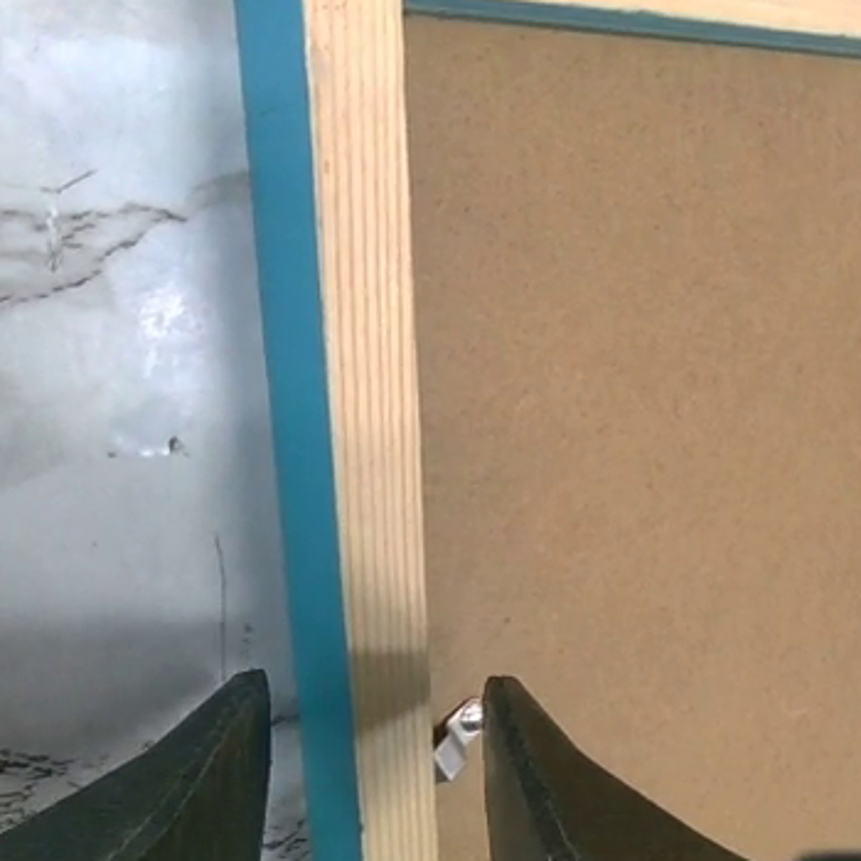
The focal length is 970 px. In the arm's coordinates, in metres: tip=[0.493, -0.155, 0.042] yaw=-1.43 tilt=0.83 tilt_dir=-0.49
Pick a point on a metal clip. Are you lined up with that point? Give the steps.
Metal clip: pixel (463, 724)
Where the gripper would land if lowered straight down: (373, 696)
Offset right in the image: about 0.025 m
Offset up in the image: about -0.014 m
Image right, in the arm's axes = (cos(yaw), sin(yaw)) = (cos(-1.43), sin(-1.43)) = (0.140, -0.990)
Image up, in the arm's axes = (-sin(yaw), cos(yaw)) = (0.990, 0.140)
Move = offset right * image right + offset up * image up = 0.025 * (0.140, -0.990) + (-0.014) * (0.990, 0.140) = (-0.010, -0.027) m
Target = tip + move = (0.493, -0.155) + (-0.010, -0.027) = (0.483, -0.182) m
Distance to move = sqrt((-0.010)^2 + (-0.027)^2) = 0.029 m
Lined up (within 0.02 m)? 0.029 >= 0.02, so no
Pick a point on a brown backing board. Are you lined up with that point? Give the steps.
Brown backing board: pixel (800, 429)
Where the gripper would land if lowered straight down: (373, 696)
Offset right in the image: about 0.109 m
Offset up in the image: about 0.036 m
Image right, in the arm's axes = (cos(yaw), sin(yaw)) = (cos(-1.43), sin(-1.43)) = (0.140, -0.990)
Image up, in the arm's axes = (-sin(yaw), cos(yaw)) = (0.990, 0.140)
Move = offset right * image right + offset up * image up = 0.109 * (0.140, -0.990) + 0.036 * (0.990, 0.140) = (0.051, -0.103) m
Target = tip + move = (0.493, -0.155) + (0.051, -0.103) = (0.544, -0.258) m
Distance to move = sqrt(0.051^2 + (-0.103)^2) = 0.115 m
Lined up (within 0.02 m)? 0.115 >= 0.02, so no
